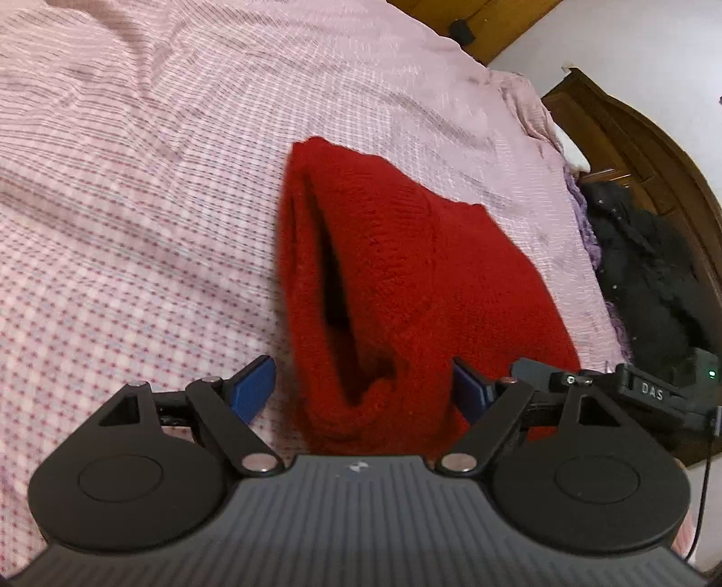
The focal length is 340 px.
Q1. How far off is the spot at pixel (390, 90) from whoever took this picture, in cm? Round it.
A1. 41cm, roughly.

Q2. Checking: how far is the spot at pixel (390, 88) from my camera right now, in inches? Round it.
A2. I'd estimate 16in.

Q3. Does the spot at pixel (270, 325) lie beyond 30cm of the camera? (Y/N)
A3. N.

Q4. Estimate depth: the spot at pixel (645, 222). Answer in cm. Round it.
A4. Looks like 76cm.

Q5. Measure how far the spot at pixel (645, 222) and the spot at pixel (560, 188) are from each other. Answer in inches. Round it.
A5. I get 14in.

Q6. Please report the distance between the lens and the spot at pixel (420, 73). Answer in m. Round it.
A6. That's 0.55m.

